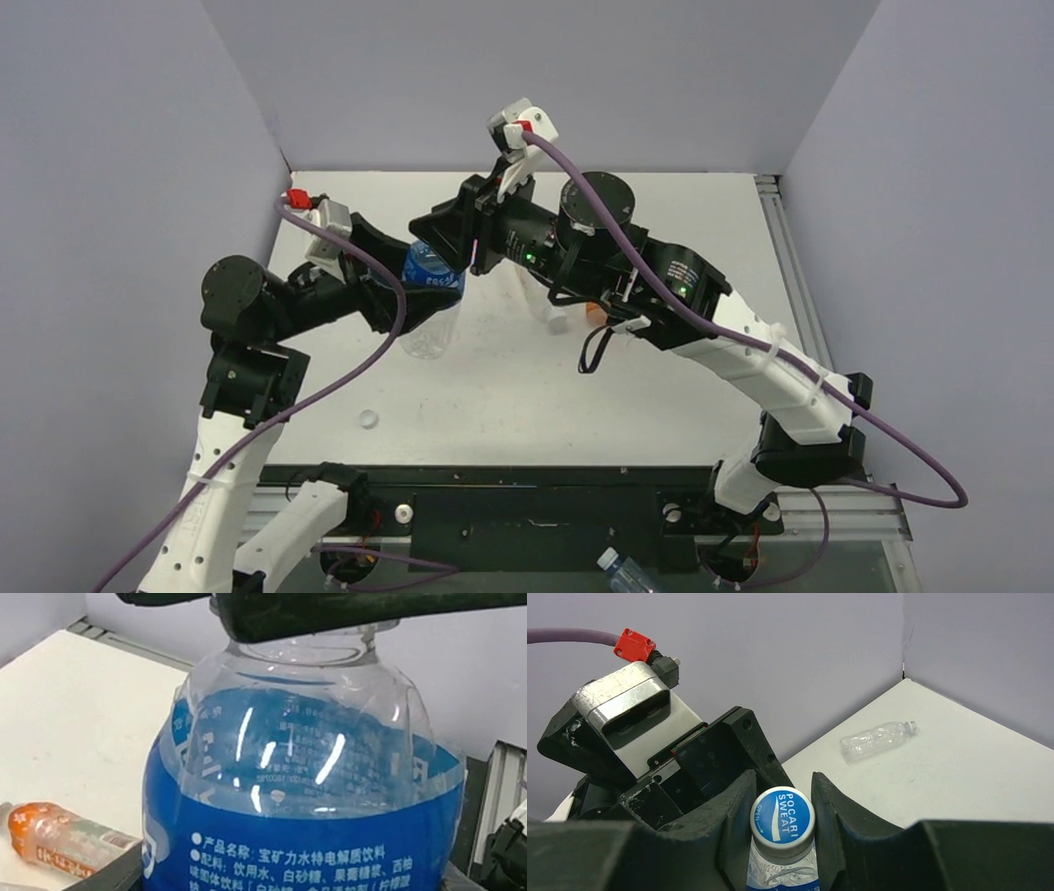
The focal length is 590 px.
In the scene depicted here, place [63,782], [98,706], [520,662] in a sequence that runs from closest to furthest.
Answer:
[63,782], [520,662], [98,706]

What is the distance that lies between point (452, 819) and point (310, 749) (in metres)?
0.03

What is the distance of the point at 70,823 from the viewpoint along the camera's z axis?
0.64 meters

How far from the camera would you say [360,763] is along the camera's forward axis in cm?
8.9

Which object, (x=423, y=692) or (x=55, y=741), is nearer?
(x=55, y=741)

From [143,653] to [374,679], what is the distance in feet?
3.14

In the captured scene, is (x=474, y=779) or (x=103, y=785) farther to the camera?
(x=474, y=779)

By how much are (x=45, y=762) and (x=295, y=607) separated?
2.506 ft

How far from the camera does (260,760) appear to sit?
0.290 feet

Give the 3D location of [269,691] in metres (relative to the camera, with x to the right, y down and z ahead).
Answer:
(0.001, -0.008, 0.092)

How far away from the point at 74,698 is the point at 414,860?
0.86 m

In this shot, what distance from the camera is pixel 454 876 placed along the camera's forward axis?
0.10 m

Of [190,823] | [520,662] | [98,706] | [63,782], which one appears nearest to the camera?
[190,823]

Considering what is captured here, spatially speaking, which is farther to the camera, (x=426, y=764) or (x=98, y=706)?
(x=98, y=706)

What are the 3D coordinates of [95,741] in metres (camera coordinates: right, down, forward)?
(-0.227, 0.000, 0.825)

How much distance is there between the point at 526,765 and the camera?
2.864 feet

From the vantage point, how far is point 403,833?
0.291ft

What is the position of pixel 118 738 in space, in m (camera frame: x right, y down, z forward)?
(-0.197, -0.003, 0.834)

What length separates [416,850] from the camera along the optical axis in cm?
9.1

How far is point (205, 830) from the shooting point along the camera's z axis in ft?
0.29

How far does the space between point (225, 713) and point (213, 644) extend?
3.058 ft

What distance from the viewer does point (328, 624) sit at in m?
0.08

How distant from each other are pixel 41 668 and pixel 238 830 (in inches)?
36.20
